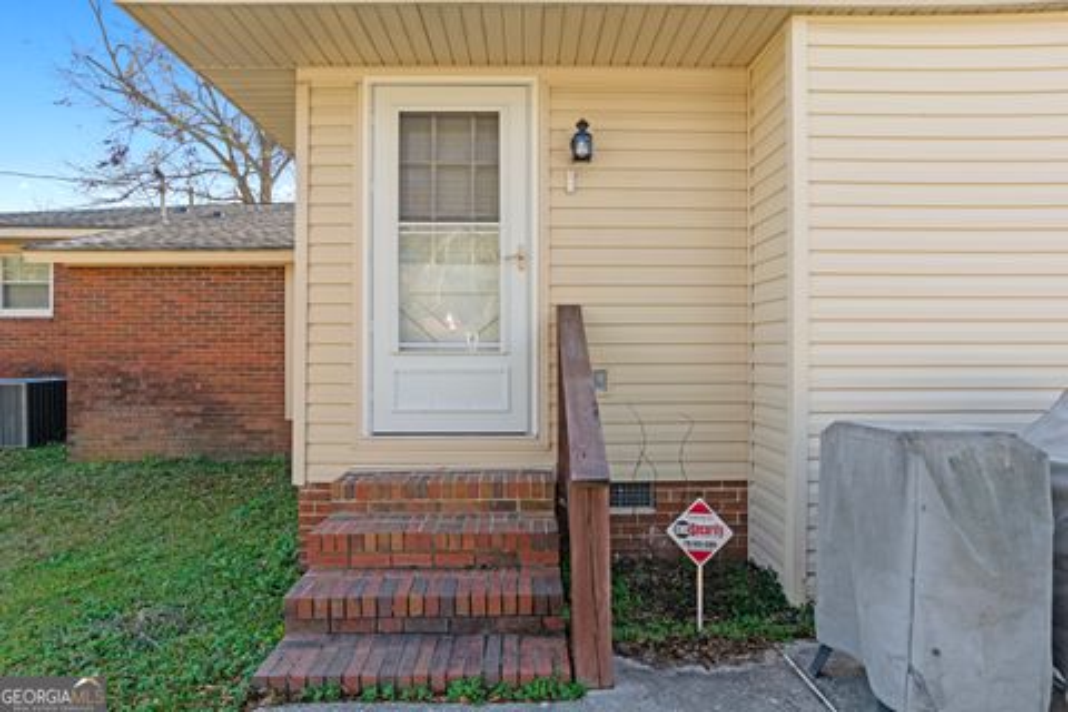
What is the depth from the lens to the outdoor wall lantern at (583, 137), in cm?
432.4
